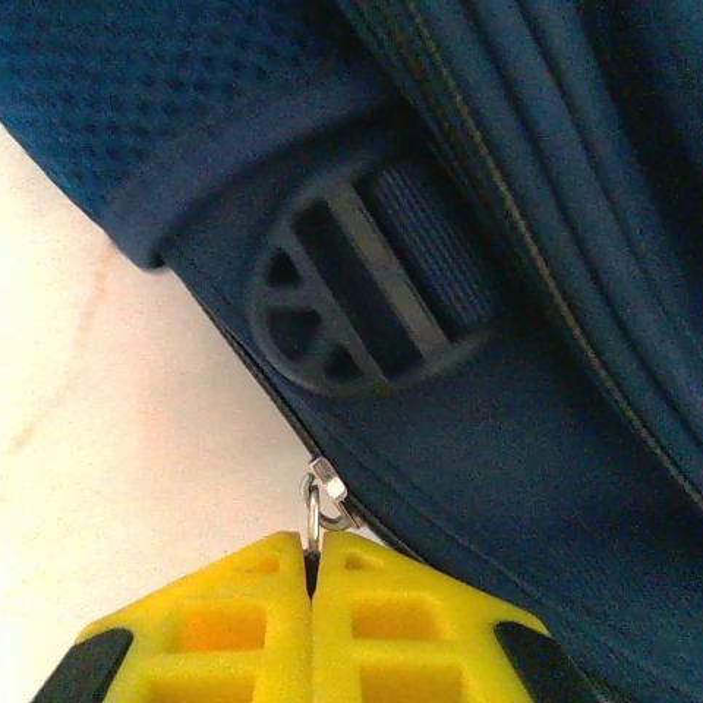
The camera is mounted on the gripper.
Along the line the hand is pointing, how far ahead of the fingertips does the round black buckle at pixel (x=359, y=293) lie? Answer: 0.2 inches
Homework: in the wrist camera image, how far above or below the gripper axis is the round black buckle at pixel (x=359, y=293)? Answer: 1.8 inches up
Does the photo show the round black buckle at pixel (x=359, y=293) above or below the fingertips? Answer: above
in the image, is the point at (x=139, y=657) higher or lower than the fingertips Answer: lower
